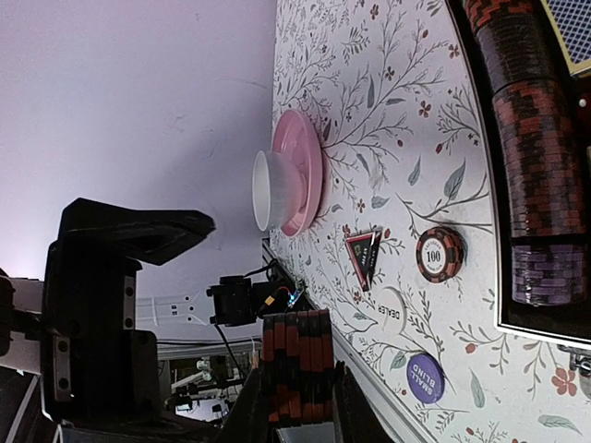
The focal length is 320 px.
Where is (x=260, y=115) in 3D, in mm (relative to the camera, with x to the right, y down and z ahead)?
(-85, -242, 706)

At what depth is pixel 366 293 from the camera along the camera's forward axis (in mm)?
327

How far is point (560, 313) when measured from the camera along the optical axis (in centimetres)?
9.9

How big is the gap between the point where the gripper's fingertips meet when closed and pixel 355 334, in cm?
28.1

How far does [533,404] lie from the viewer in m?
0.131

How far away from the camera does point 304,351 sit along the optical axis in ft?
0.278

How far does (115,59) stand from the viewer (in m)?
0.555

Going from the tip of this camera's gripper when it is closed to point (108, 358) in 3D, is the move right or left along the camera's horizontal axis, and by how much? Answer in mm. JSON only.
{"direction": "left", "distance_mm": 104}

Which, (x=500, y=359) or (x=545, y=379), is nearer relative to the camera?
(x=545, y=379)

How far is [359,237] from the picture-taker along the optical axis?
1.076 feet

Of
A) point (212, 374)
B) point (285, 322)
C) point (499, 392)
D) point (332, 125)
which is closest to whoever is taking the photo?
point (285, 322)

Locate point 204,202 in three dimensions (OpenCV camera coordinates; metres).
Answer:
(-0.215, -0.039, 0.709)

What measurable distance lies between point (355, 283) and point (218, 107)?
1.703ft

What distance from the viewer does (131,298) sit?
0.169 metres

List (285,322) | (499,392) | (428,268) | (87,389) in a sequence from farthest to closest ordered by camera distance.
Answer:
(428,268) → (499,392) → (87,389) → (285,322)

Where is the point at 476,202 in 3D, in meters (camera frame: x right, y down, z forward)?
(0.119, -0.011, 0.186)

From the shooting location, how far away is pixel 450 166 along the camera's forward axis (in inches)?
8.15

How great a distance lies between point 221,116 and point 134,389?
0.634 metres

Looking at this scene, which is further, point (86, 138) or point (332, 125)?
point (86, 138)

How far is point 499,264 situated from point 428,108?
0.138 m

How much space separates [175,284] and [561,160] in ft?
2.533

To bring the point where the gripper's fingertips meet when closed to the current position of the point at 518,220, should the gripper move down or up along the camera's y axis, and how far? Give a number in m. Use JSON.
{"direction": "up", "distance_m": 0.052}

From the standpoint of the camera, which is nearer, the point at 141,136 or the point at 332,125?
the point at 332,125

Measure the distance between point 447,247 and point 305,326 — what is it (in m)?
0.147

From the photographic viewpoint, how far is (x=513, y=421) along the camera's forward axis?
0.142 metres

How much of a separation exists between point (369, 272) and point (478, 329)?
0.469 ft

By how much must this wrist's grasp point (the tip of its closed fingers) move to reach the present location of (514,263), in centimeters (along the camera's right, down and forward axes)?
(10.0, -3.2, 2.8)
